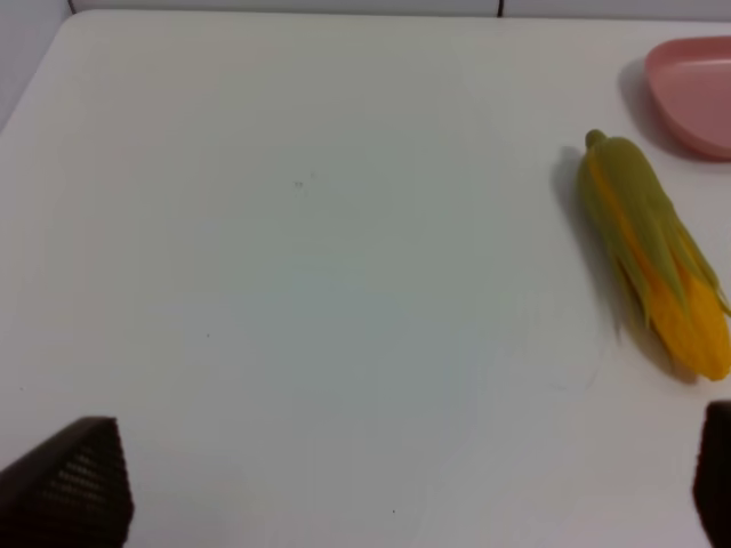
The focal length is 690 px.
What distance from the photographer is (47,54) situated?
1.826ft

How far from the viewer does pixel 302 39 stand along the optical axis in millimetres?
583

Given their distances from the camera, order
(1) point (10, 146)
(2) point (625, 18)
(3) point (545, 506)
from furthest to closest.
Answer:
(2) point (625, 18)
(1) point (10, 146)
(3) point (545, 506)

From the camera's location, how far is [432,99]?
1.764ft

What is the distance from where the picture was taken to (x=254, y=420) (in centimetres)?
35.9

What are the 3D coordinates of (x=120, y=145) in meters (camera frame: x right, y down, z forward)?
(-0.177, -0.093, 0.491)

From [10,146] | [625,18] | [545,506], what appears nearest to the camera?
[545,506]

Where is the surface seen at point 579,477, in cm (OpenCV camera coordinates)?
(10.3, 9.9, 34.6)

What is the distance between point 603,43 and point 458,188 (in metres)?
0.227

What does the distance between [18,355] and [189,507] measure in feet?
0.439

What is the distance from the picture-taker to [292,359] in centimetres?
38.3

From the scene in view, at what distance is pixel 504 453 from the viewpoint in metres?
0.352

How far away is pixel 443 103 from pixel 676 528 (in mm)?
337

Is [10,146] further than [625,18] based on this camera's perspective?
No

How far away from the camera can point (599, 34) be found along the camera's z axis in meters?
0.603

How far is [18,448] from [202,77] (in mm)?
317

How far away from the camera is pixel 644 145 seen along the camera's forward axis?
511 millimetres

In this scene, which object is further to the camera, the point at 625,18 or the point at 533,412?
the point at 625,18

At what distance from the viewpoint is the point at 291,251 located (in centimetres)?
43.4

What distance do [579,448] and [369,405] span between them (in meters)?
0.109

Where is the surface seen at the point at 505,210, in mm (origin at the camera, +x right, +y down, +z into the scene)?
(89, -45, 463)

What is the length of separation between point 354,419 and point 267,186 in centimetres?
18.4
